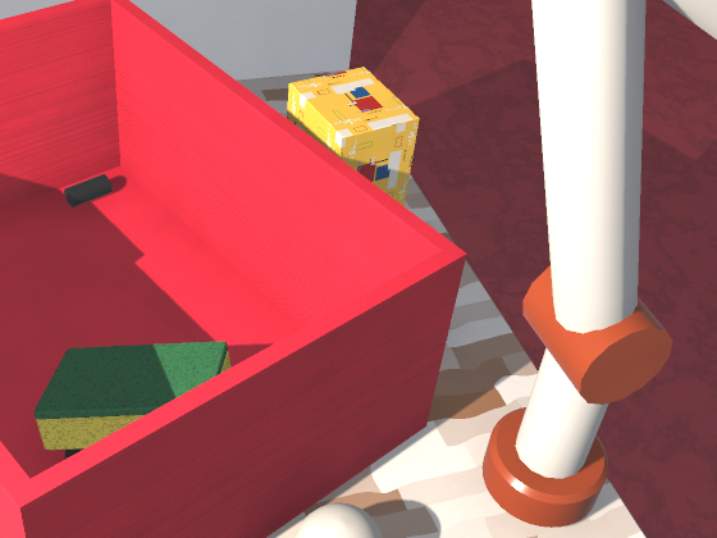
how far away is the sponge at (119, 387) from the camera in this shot 26.0 inches
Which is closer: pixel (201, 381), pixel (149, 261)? Pixel (201, 381)
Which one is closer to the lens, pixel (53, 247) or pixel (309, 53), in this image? Pixel (53, 247)
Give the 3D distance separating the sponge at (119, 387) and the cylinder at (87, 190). 10.6 inches
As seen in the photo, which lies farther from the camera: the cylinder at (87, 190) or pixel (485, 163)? Pixel (485, 163)
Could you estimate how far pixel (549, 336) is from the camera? 23.7 inches
